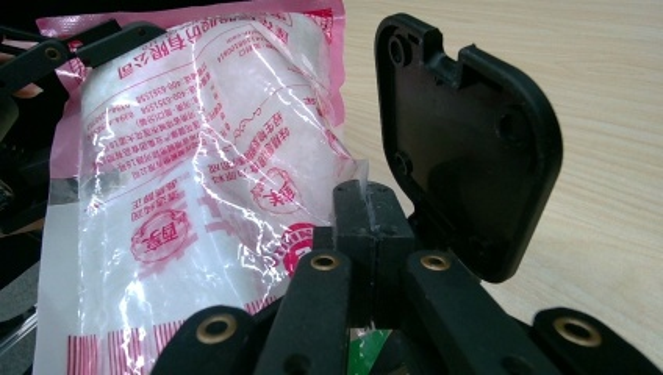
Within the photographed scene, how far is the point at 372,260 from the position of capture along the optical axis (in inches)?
3.16

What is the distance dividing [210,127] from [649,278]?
233 mm

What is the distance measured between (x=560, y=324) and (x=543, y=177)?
1.16 inches

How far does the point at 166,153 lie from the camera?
0.136 m

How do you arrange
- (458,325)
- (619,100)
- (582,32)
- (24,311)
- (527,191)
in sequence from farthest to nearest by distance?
(24,311), (582,32), (619,100), (527,191), (458,325)

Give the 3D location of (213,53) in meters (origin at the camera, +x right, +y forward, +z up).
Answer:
(-0.050, 0.143, 0.056)

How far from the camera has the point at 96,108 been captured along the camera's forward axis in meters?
0.140

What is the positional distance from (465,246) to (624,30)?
333 mm

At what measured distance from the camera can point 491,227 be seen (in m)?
0.100

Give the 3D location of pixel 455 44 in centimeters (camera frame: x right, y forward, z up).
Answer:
(13.6, 37.0, 15.6)

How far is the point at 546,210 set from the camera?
21.9cm

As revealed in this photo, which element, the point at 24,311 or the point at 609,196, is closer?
the point at 609,196

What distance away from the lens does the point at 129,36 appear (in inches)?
5.86

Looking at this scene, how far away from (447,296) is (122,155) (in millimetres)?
132

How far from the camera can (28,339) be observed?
1.103 metres

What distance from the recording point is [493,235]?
0.329 feet

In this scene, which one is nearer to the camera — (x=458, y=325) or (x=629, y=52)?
(x=458, y=325)

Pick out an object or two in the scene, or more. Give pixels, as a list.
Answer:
- bag (194,178)
